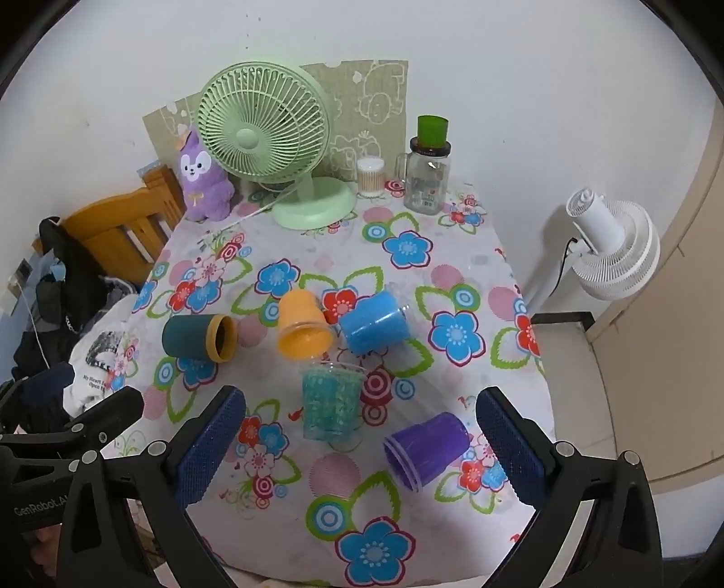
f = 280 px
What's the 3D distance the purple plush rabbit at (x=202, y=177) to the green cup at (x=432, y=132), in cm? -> roughly 46 cm
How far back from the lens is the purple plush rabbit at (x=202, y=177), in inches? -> roughly 18 in
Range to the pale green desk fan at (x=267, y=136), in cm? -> roughly 31 cm
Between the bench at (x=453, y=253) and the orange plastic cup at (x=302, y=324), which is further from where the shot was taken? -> the bench
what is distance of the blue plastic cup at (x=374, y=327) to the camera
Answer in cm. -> roughly 32 cm
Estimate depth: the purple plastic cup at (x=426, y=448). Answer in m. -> roughly 0.23 m
